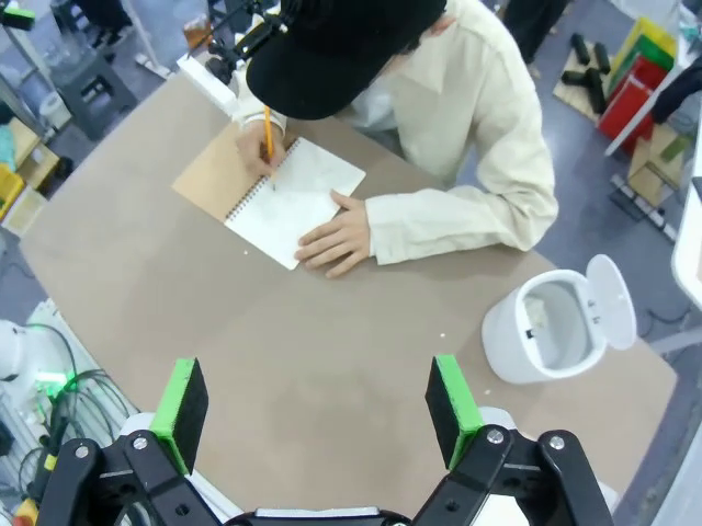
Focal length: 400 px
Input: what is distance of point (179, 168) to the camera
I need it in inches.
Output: around 26.1 in
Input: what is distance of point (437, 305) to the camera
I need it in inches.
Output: around 23.2 in
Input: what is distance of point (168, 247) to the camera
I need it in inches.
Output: around 24.2 in
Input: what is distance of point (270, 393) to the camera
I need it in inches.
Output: around 21.5 in
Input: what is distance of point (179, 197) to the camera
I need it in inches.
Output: around 25.4 in
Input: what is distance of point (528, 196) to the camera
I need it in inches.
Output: around 22.1 in
